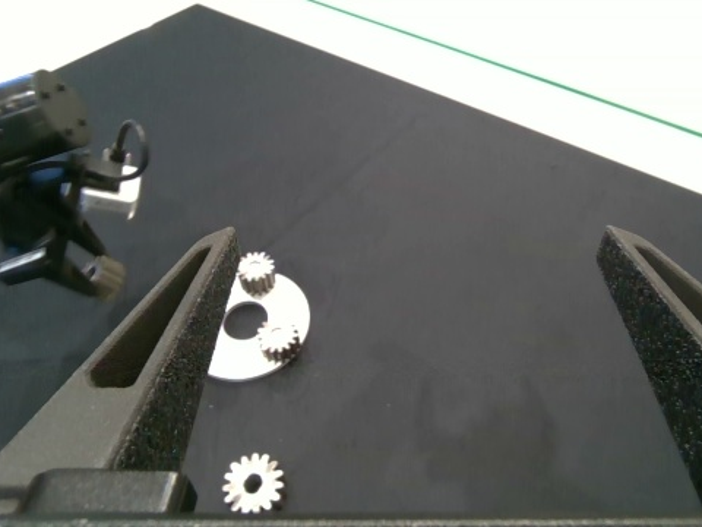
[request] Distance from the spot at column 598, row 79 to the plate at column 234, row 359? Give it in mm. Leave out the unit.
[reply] 762
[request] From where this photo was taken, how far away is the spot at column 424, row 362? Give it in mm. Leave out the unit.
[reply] 498
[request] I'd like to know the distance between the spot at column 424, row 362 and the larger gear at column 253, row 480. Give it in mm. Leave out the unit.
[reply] 200
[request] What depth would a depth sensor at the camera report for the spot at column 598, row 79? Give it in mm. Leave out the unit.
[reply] 807
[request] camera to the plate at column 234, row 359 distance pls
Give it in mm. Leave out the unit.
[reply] 502
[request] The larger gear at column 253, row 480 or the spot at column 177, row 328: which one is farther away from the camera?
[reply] larger gear at column 253, row 480
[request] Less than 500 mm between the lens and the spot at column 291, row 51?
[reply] No
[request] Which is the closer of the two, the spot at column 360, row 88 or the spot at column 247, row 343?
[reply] spot at column 247, row 343
